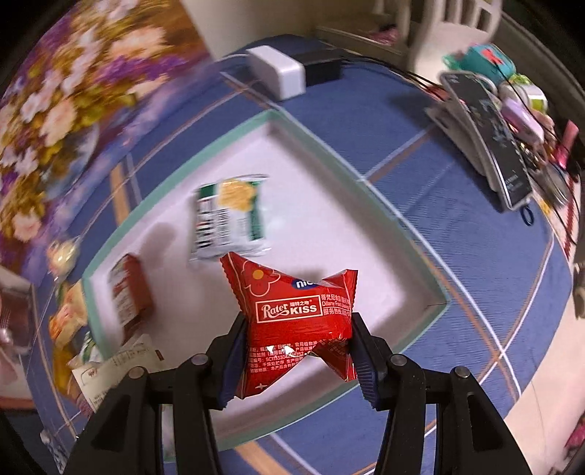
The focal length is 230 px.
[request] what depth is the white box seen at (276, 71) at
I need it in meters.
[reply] 0.188 m.
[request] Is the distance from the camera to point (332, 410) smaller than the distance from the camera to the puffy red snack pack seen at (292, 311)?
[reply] Nope.
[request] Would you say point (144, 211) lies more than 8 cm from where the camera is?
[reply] Yep.
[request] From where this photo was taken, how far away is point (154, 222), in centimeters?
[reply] 20.8 cm.
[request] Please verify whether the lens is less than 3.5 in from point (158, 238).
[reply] Nope.
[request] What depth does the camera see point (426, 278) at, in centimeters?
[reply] 14.2 cm.
